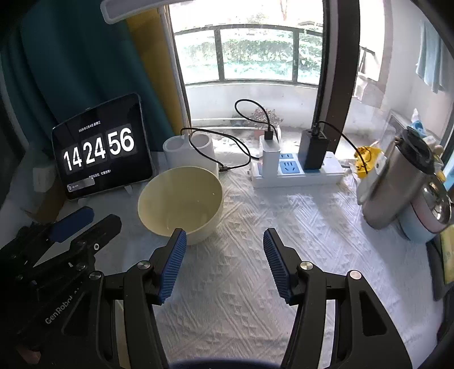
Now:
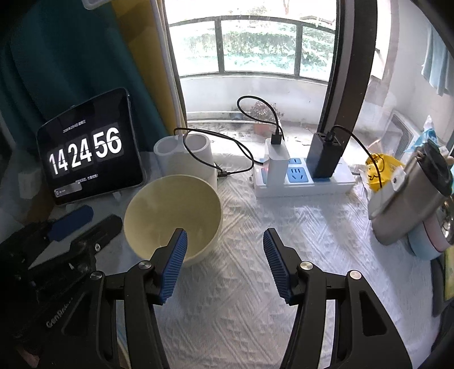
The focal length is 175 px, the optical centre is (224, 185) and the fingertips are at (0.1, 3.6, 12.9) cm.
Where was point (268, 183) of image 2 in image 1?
[263, 174]
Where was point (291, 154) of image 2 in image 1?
[284, 150]
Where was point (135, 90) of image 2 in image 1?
[145, 95]
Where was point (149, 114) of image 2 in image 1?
[158, 117]
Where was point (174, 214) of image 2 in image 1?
[181, 202]
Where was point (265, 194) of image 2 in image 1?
[261, 184]
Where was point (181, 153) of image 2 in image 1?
[187, 150]
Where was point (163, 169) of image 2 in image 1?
[171, 165]
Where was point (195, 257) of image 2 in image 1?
[198, 234]
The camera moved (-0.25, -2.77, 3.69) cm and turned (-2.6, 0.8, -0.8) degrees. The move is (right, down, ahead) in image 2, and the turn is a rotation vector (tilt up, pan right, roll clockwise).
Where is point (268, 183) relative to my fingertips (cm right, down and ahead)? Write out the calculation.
In image 1: (263, 174)
Lens distortion: small
Corrected for the turn = (263, 174) rotated by (2.6, -0.8, 0.8) degrees = (261, 167)
Shift in y = 167 - 183 = -16 px
Pixels from centre = 167 - 185 = -18 px
Depth = (focal length * move down - pixels from centre * move ahead) / shift = (175 * (-2.77) - (-18) * 3.69) / (-16) = (-484.75 - (-66.42)) / (-16) = -418.33 / (-16) = 26.1 cm
Right of the camera = (x - centre x) * depth / focal length = (268 - 224) * 26.1 / 175 = 6.6 cm
Down from the camera = (y - centre y) * depth / focal length = (183 - 185) * 26.1 / 175 = -0.3 cm
From the fingertips = (right, down, depth) - fingertips = (6.6, -0.3, 26.1) - (0.1, 3.6, 12.9) = (6.5, -3.9, 13.2) cm
Between the fingers? no
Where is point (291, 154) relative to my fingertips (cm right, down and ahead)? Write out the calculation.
In image 1: (284, 150)
Lens distortion: small
Corrected for the turn = (284, 150) rotated by (2.6, -0.8, 0.8) degrees = (282, 143)
Shift in y = 143 - 154 = -11 px
Pixels from centre = 143 - 185 = -42 px
Depth = (focal length * move down - pixels from centre * move ahead) / shift = (175 * (-2.77) - (-42) * 3.69) / (-11) = (-484.75 - (-154.98)) / (-11) = -329.77 / (-11) = 30.0 cm
Right of the camera: about 12.3 cm
Down from the camera: about -5.6 cm
From the fingertips = (right, down, depth) - fingertips = (12.3, -5.6, 30.0) - (0.1, 3.6, 12.9) = (12.2, -9.2, 17.1) cm
Between the fingers? no
